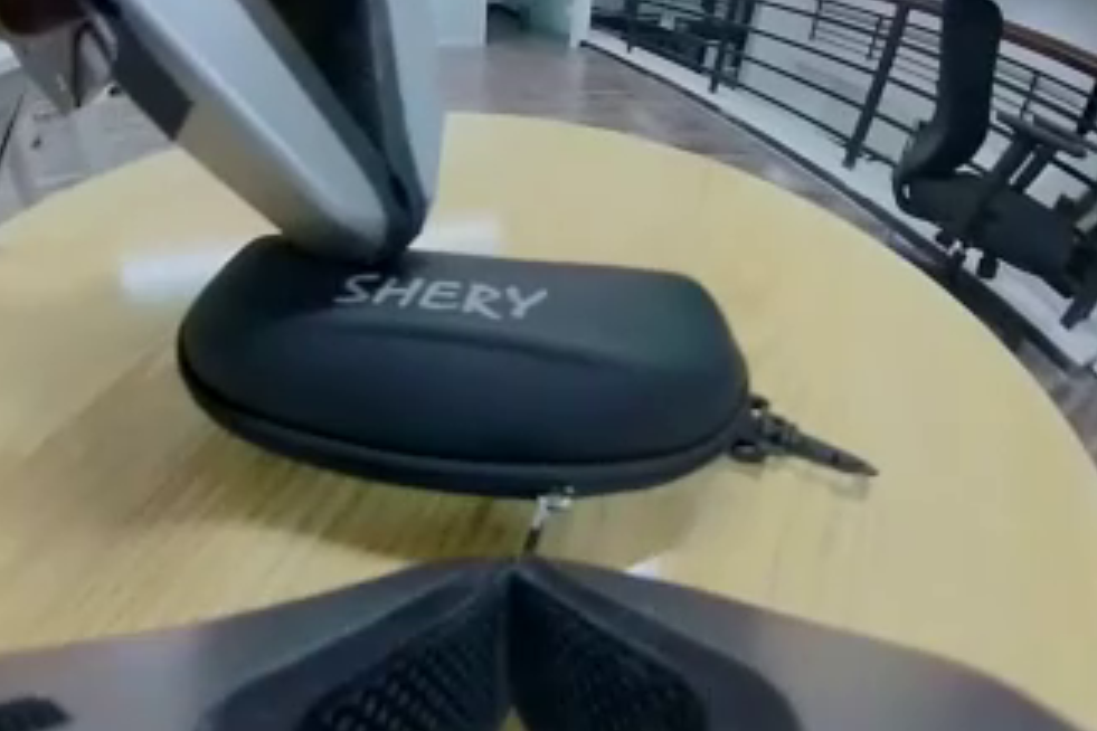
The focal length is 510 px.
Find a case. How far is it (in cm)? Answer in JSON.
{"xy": [444, 370], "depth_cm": 10.8}
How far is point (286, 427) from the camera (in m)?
0.11
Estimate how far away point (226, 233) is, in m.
0.25
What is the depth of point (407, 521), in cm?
13.8
